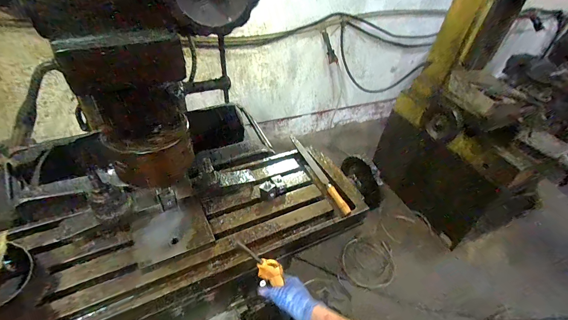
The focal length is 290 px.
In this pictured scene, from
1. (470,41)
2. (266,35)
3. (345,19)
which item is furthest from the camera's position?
(345,19)

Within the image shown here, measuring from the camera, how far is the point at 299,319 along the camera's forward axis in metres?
0.514

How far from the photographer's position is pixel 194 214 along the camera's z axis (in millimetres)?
553

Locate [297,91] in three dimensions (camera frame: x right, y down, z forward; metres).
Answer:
(0.094, -0.482, 2.036)

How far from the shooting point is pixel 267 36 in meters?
1.664

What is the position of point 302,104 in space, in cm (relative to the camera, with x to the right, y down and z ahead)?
(13.4, -41.2, 213.7)

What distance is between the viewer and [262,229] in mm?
561

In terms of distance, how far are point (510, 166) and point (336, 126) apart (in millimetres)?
1368

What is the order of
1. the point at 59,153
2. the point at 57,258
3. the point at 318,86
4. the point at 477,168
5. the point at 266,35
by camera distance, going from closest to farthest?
the point at 57,258 < the point at 59,153 < the point at 477,168 < the point at 266,35 < the point at 318,86

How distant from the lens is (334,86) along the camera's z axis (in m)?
2.099

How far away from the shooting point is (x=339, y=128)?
7.755 feet

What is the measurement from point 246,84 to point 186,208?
1.374 meters

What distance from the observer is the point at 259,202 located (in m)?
0.614

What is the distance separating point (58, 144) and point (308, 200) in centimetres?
57.7

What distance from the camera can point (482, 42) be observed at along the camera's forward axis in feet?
4.309

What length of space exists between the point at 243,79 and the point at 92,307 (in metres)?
1.509

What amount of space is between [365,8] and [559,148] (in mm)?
1261

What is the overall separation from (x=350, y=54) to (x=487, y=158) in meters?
1.255

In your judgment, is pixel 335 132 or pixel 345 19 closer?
pixel 345 19

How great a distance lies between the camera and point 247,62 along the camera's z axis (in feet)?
5.621

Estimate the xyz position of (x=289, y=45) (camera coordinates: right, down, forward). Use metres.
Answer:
(0.035, -0.692, 1.757)

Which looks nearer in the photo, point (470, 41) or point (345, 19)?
point (470, 41)

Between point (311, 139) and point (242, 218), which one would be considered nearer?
point (242, 218)
